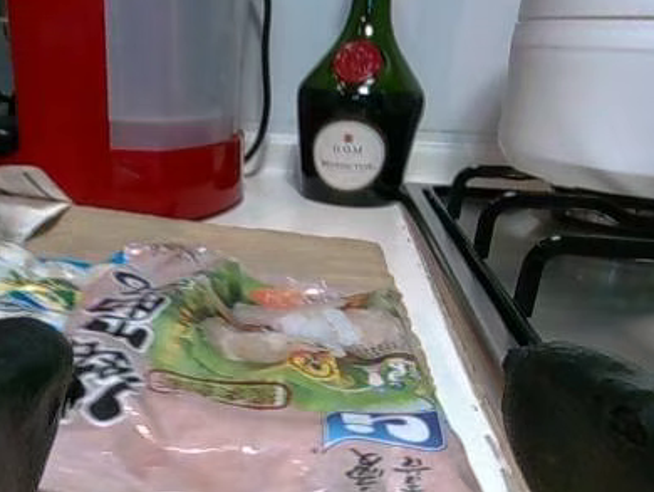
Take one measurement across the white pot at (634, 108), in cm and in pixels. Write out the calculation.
True size ≈ 9.2 cm
Edge pixels: (634, 20), (634, 195)
Size in the image = 195 − 20 = 175 px
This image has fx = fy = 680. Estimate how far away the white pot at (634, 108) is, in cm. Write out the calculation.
Depth = focal length × true size ÷ size in the image = 680 × 9.2 ÷ 175 = 35.7 cm
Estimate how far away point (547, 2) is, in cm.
39.2
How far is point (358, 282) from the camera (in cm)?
33.4
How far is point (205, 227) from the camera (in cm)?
42.3
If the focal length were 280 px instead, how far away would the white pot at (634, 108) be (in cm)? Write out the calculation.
Depth = focal length × true size ÷ size in the image = 280 × 9.2 ÷ 175 = 14.7 cm
